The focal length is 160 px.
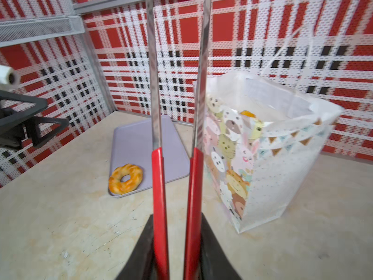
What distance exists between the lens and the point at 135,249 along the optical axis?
65mm

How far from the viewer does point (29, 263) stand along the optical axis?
33.8cm

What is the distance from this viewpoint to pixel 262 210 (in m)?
0.328

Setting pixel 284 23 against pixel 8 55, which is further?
pixel 8 55

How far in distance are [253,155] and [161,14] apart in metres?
0.561

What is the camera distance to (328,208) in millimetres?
396

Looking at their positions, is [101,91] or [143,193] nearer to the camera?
[143,193]

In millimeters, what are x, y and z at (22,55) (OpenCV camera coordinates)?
(-611, -291, 535)

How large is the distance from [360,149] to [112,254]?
0.751m

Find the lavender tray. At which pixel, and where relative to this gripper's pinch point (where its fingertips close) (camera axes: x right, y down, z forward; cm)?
(139, 136), offset (-20.2, -6.6, 57.9)

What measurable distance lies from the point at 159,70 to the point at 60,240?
2.075 ft

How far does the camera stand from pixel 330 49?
42.5 centimetres

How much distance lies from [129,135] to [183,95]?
11.57 inches

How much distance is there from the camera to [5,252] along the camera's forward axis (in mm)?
357

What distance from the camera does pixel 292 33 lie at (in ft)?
1.435

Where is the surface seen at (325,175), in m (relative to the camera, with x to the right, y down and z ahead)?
(0.386, 0.093, 0.464)

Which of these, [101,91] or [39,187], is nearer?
[39,187]

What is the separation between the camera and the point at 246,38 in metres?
0.486

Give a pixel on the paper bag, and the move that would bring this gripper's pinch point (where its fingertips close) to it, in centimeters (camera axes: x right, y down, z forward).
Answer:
[264, 155], offset (12.0, -2.7, 14.2)

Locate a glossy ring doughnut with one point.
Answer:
(126, 178)
